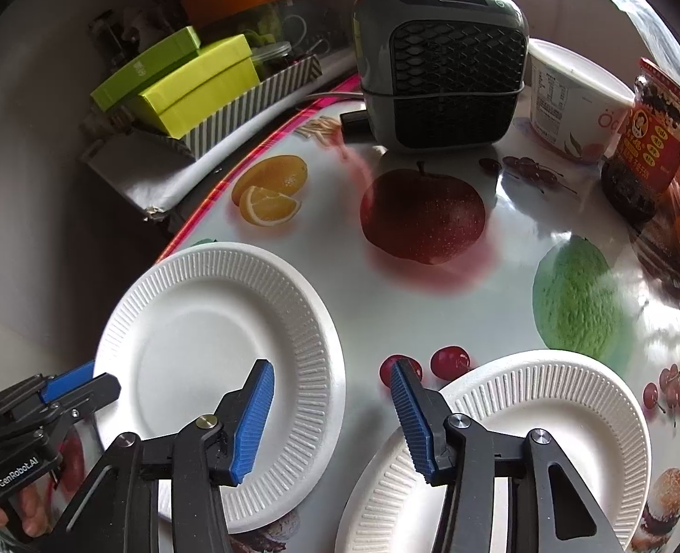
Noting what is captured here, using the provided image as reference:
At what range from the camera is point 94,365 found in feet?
0.457

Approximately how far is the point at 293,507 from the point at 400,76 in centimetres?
23.5

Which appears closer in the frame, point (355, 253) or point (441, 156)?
point (355, 253)

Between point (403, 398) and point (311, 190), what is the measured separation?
158 millimetres

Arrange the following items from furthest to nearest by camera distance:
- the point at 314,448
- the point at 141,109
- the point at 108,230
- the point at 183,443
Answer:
1. the point at 108,230
2. the point at 141,109
3. the point at 314,448
4. the point at 183,443

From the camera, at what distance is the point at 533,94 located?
7.09 inches

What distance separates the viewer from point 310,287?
15.1 centimetres

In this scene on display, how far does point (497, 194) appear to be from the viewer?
0.570 ft

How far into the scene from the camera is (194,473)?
0.051m

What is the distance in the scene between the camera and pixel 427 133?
0.571ft

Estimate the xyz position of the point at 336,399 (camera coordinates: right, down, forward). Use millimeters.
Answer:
(-1, 57, 124)

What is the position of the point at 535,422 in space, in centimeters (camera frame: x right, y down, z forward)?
(9.6, 6.9, 10.1)

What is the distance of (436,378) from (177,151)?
36.8cm

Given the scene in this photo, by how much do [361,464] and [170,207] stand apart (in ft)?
0.999

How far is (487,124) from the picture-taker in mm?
166

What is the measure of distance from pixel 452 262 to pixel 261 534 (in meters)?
0.185

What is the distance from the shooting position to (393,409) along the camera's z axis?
0.406 ft

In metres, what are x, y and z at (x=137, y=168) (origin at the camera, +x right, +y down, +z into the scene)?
(-0.305, -0.170, 0.333)

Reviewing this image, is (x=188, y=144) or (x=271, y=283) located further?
(x=188, y=144)

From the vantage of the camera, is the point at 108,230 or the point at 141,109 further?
the point at 108,230

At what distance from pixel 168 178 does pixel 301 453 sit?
0.319 m

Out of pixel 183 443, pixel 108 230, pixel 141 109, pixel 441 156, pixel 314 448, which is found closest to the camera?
pixel 183 443

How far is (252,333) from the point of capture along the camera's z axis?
156 millimetres
